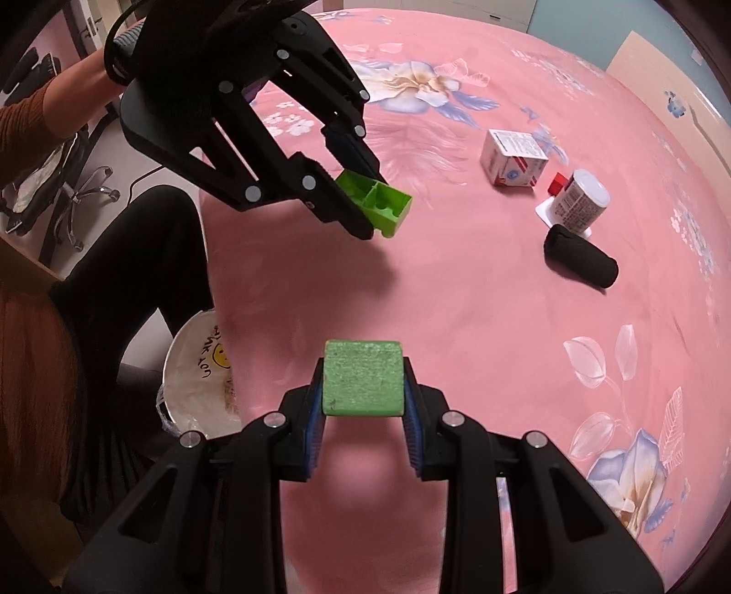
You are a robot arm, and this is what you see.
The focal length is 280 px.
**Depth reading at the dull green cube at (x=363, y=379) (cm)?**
~9.8 cm.

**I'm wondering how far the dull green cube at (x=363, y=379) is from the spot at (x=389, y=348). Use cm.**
~1.5 cm.

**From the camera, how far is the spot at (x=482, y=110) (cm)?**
~28.5 cm.

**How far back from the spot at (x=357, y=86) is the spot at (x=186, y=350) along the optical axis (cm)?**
~32.6 cm.

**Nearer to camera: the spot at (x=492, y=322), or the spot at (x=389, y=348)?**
The spot at (x=389, y=348).

